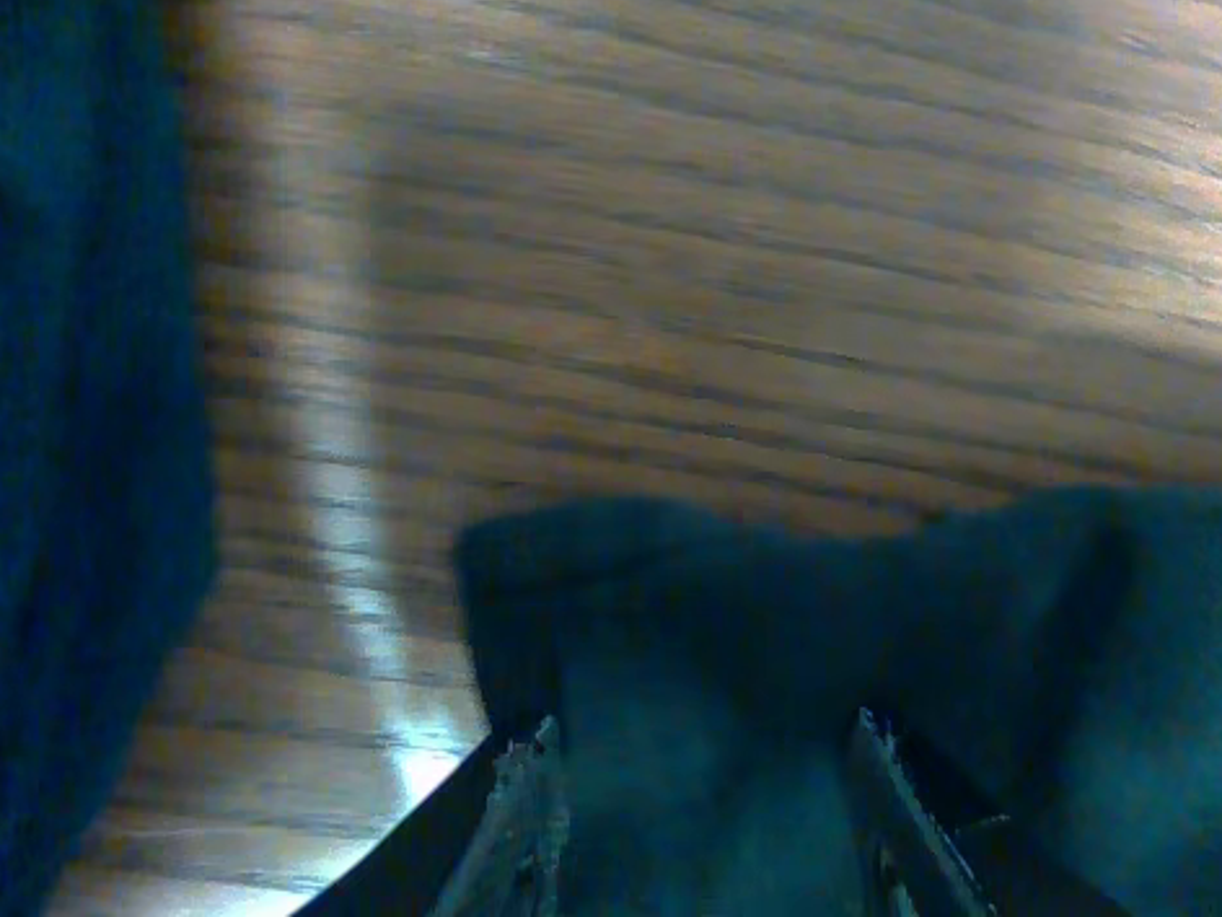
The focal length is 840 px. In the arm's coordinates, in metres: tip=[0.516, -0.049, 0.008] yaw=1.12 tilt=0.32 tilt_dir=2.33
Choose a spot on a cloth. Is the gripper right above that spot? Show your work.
Cloth: pixel (42, 480)
Where the gripper would land: (691, 708)
Error right in the image: about -0.061 m
Error up in the image: about 0.034 m
Image right, in the arm's axes = (cos(yaw), sin(yaw)) = (cos(1.12), sin(1.12)) = (0.436, 0.900)
Image up, in the arm's axes = (-sin(yaw), cos(yaw)) = (-0.900, 0.436)
Move = error right * image right + error up * image up = -0.061 * (0.436, 0.900) + 0.034 * (-0.900, 0.436) = (-0.057, -0.040) m
Target = tip + move = (0.516, -0.049) + (-0.057, -0.040) = (0.459, -0.089) m
Length of the move = sqrt((-0.057)^2 + (-0.040)^2) = 0.070 m
Lined up (within 0.02 m)? 0.070 >= 0.02, so no
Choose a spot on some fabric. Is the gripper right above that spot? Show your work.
Fabric: pixel (1210, 669)
Where the gripper would land: (691, 708)
Error right in the image: about 0.064 m
Error up in the image: about 0.006 m
Image right, in the arm's axes = (cos(yaw), sin(yaw)) = (cos(1.12), sin(1.12)) = (0.436, 0.900)
Image up, in the arm's axes = (-sin(yaw), cos(yaw)) = (-0.900, 0.436)
Move = error right * image right + error up * image up = 0.064 * (0.436, 0.900) + 0.006 * (-0.900, 0.436) = (0.023, 0.060) m
Target = tip + move = (0.516, -0.049) + (0.023, 0.060) = (0.539, 0.011) m
Length of the move = sqrt(0.023^2 + 0.060^2) = 0.064 m
Lined up (within 0.02 m)? 0.064 >= 0.02, so no
